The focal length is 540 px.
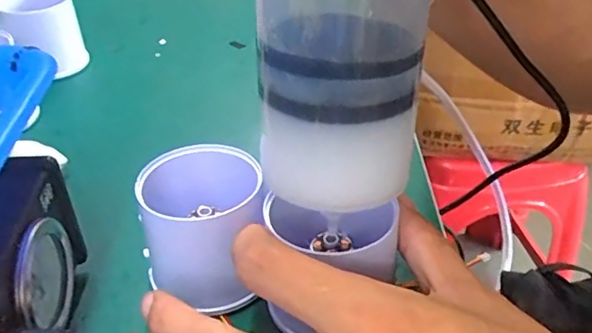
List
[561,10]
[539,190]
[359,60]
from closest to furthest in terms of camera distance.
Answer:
[359,60] → [561,10] → [539,190]

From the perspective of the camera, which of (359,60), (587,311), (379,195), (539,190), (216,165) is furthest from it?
(539,190)

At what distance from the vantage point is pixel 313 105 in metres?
0.160

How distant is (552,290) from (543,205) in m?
0.497

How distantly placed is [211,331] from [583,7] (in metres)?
0.246

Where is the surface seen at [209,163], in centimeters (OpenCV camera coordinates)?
(-3.8, -0.1, 23.9)

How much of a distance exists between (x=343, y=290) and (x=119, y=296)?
0.128m

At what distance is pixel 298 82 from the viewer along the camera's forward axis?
0.159 m

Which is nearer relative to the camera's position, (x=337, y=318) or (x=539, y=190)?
(x=337, y=318)

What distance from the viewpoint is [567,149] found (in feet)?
2.434

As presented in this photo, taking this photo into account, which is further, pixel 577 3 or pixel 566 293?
pixel 566 293

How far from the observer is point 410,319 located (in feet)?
0.508

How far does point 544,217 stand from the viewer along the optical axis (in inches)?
32.76

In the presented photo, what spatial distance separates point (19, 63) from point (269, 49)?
0.121 m

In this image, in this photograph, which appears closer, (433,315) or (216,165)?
(433,315)

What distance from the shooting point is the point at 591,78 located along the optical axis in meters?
0.298

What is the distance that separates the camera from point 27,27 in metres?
0.374

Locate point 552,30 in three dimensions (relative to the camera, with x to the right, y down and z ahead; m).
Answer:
(0.126, -0.067, 0.267)

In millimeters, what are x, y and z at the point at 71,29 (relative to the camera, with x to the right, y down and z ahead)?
(-163, -100, 395)

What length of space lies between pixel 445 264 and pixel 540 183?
69.4 cm

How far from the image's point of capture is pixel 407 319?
6.09 inches

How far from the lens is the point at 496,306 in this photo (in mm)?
176

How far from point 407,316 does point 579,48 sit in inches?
7.91
